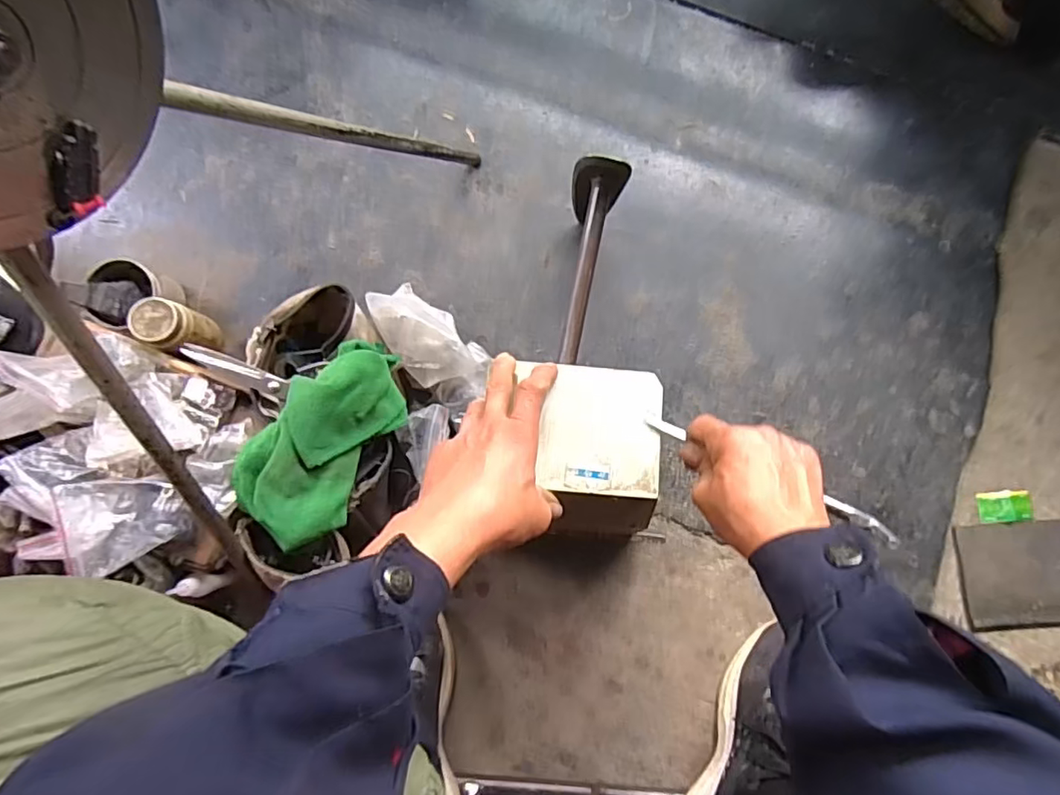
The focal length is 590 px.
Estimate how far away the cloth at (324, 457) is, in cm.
55.9
